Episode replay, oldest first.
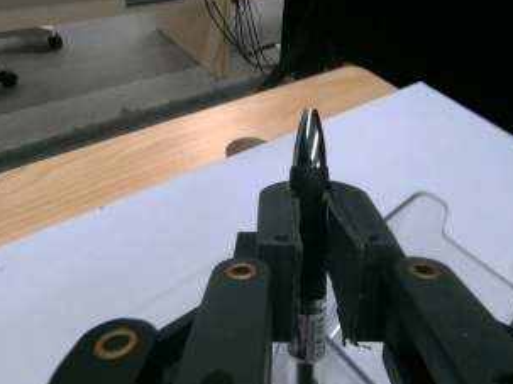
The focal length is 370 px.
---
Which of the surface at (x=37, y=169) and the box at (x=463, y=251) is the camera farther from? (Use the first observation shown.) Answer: The surface at (x=37, y=169).
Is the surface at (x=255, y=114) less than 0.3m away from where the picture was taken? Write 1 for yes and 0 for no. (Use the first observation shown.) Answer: 0
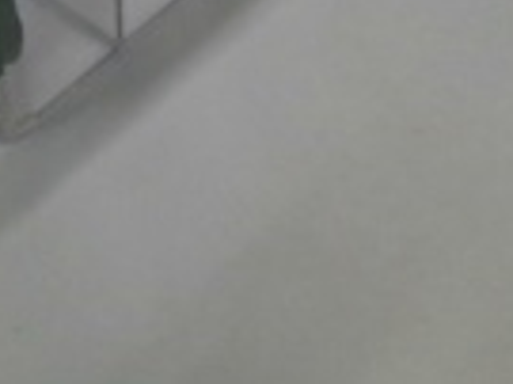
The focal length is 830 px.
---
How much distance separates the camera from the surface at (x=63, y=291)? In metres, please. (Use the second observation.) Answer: 0.179m.
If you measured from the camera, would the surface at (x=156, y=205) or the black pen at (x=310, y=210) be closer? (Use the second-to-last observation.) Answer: The black pen at (x=310, y=210).
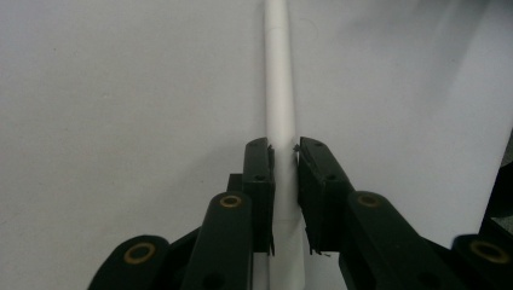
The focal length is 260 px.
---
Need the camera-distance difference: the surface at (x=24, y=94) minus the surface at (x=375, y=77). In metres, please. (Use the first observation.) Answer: 0.900m.
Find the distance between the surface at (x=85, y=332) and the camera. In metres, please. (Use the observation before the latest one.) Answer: 0.175m.
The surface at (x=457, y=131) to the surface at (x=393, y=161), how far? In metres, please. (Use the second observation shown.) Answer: 0.020m.
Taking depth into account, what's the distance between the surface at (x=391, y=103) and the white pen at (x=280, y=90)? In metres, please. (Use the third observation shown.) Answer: 0.068m.
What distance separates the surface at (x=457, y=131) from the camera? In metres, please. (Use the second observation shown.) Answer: 0.217m.
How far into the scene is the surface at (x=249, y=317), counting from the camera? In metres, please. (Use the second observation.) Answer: 0.181m.
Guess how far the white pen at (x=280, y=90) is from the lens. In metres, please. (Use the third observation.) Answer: 0.099m.
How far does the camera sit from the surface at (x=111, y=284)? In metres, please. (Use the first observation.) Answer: 0.228m.
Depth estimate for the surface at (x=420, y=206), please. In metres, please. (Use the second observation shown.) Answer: 0.203m.
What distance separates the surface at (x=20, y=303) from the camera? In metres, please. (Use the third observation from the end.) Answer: 0.216m.
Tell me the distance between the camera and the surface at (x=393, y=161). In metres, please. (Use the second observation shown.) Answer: 0.209m.
